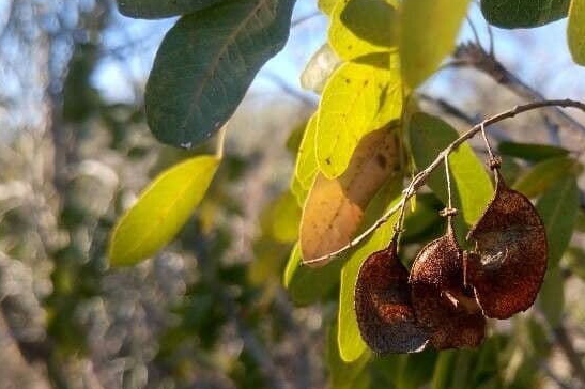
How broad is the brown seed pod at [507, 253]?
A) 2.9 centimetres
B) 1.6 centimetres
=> B)
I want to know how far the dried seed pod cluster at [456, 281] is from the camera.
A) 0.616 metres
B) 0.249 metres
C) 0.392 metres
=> B)
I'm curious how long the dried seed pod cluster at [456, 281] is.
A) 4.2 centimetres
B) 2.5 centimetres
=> A)
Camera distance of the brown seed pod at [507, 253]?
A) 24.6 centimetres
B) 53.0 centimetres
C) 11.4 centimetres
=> A)
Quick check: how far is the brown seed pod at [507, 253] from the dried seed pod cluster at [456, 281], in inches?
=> 0.5 inches
